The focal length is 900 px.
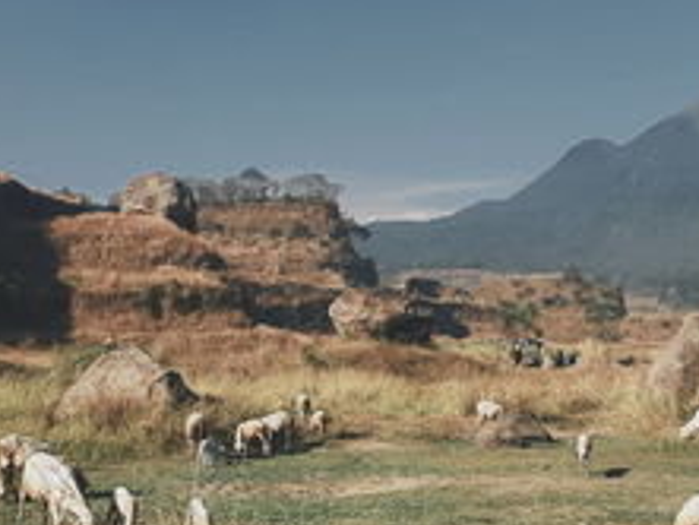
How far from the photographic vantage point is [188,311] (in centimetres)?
4589

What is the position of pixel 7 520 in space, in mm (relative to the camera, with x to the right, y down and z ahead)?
(-3119, 2354, 7946)

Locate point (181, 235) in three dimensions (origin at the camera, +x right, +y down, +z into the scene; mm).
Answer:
(-10503, -1588, 55829)

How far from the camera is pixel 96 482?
1161cm

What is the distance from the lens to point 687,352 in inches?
803

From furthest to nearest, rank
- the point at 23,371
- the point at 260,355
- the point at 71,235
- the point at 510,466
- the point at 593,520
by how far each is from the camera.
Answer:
the point at 71,235 > the point at 260,355 > the point at 23,371 > the point at 510,466 > the point at 593,520

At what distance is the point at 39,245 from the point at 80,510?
48199mm

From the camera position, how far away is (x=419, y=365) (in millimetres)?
32318

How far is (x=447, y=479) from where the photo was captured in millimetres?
11810

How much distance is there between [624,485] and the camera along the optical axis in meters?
10.9

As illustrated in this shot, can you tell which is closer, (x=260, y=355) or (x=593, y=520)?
(x=593, y=520)

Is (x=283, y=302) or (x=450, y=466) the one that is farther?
(x=283, y=302)

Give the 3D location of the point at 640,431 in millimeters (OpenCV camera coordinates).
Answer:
(5829, 3435, 18145)

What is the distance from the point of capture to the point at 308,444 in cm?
1679

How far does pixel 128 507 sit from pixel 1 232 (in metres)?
49.0

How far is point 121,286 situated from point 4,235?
1047 centimetres

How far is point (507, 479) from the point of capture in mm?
11716

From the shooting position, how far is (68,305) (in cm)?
4352

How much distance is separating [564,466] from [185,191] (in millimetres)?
63948

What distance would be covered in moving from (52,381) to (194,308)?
1059 inches

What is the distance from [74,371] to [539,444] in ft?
36.0

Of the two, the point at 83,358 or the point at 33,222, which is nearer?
the point at 83,358

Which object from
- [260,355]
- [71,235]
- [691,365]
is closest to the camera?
[691,365]
